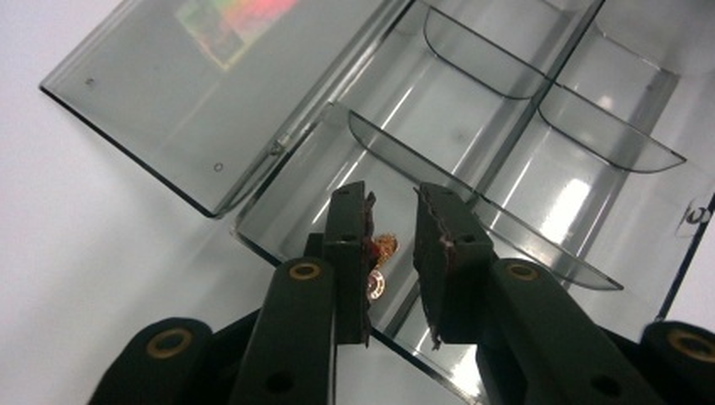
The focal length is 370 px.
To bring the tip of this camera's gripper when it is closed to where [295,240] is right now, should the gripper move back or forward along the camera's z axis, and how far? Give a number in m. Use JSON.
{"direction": "forward", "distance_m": 0.040}

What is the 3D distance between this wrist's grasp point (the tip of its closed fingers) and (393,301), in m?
0.048

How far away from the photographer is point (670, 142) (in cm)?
16.9

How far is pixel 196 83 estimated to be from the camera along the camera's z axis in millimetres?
171

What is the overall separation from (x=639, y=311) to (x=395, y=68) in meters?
0.149

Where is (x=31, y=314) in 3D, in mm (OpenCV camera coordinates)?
(-130, 45, 146)

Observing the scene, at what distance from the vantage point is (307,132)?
11.7cm

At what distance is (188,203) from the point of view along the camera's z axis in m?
0.158

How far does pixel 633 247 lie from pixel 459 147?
87 mm

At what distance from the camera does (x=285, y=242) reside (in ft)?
0.497

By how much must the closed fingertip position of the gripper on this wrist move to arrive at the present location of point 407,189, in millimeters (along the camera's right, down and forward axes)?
(12, -12, 47)

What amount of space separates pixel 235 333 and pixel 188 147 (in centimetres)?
12.2

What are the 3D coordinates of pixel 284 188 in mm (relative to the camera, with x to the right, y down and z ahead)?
(-25, -5, 130)

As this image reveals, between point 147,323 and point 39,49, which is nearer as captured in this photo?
point 147,323

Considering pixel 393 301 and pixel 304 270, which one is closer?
pixel 304 270

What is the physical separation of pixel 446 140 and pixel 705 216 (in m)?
0.092

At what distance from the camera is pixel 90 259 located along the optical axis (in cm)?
15.1

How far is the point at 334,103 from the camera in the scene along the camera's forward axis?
0.400 ft

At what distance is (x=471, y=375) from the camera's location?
0.470 ft

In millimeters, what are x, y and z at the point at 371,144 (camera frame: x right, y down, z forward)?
(7, -24, 155)

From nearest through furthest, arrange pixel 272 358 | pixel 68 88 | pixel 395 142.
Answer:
pixel 272 358 < pixel 395 142 < pixel 68 88

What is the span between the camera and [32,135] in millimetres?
163

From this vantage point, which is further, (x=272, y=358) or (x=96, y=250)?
(x=96, y=250)

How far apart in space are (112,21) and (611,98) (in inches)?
9.64

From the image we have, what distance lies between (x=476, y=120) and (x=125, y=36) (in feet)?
0.568

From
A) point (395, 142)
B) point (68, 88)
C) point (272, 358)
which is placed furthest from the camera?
point (68, 88)

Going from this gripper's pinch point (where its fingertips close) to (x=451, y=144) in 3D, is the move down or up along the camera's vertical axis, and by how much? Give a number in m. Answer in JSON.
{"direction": "up", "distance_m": 0.033}
